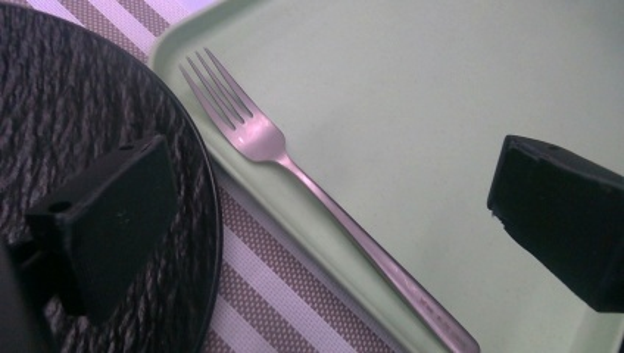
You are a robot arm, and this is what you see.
- Distance of pixel (406, 119) from the lens? In centimetres, please. Just the number.
= 19
- Estimate how far from the lens pixel (498, 191) is. In centimetres, please. Just the number.
= 9
- Straight-line distance, pixel (424, 208) to pixel (33, 200)? In centimetres, please. Just the number.
= 18
